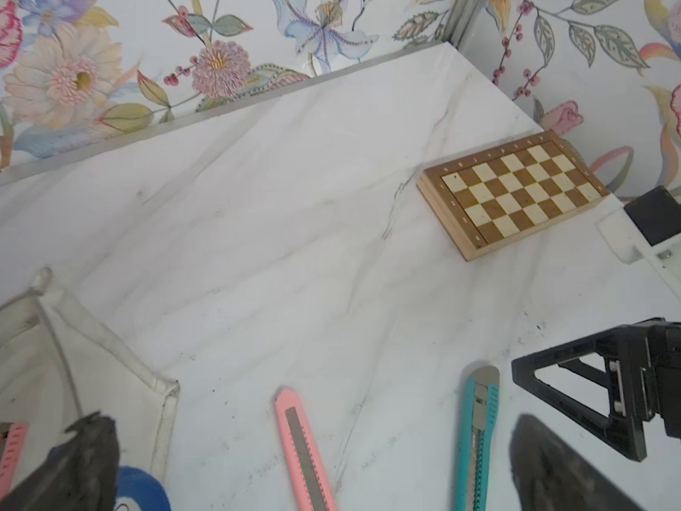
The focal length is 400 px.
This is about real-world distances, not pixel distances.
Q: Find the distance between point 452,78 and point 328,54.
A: approx 0.217 m
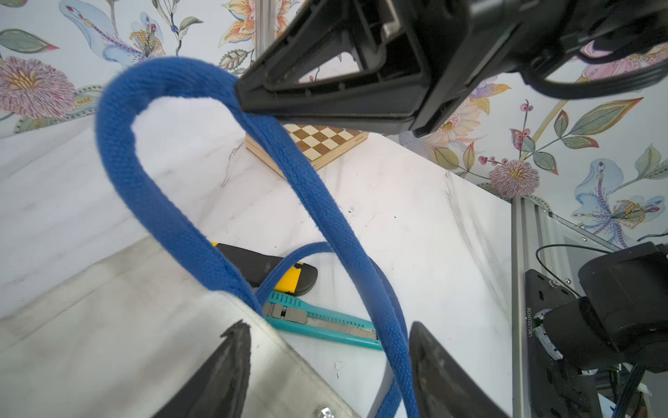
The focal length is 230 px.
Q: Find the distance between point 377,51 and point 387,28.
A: approx 0.007 m
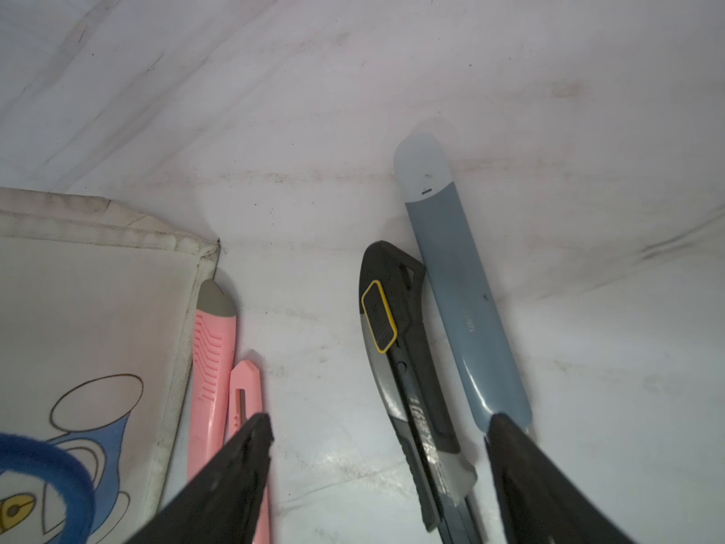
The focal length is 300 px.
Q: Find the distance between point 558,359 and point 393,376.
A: approx 0.081 m
